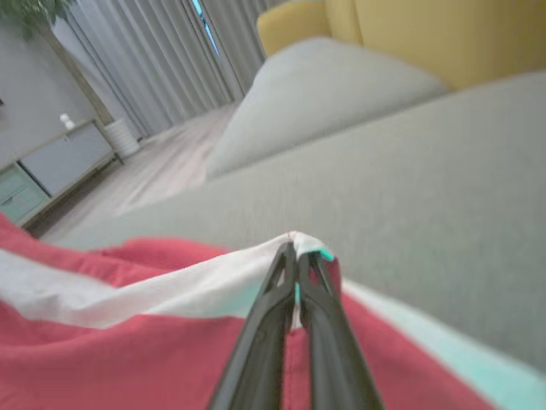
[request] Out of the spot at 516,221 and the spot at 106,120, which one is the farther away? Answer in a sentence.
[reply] The farther one is the spot at 106,120.
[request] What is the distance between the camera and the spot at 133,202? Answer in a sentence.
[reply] It's 1.9 metres away.
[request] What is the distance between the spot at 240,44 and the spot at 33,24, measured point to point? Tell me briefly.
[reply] approx 2.0 metres
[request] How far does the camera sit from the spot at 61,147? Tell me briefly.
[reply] 2.4 metres or so.
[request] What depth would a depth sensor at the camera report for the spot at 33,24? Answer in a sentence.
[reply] It's roughly 2.8 metres from the lens.
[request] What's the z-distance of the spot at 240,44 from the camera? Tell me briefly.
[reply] Depth: 3.4 metres.
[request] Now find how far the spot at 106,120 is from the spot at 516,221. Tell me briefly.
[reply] ~3.8 metres
